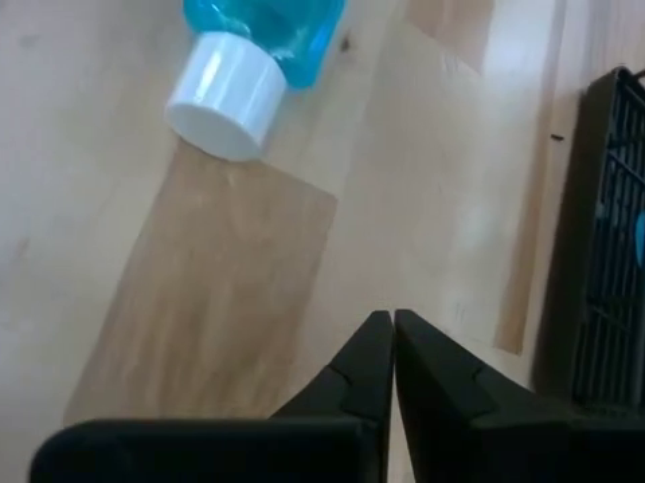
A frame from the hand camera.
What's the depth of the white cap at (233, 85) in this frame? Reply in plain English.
The range from the camera to the white cap at (233, 85) is 95 mm.
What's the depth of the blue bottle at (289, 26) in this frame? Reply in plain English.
The range from the camera to the blue bottle at (289, 26) is 102 mm.
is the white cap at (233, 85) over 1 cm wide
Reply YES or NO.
YES
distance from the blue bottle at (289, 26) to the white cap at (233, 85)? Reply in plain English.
The actual distance between the blue bottle at (289, 26) and the white cap at (233, 85) is close to 22 mm.
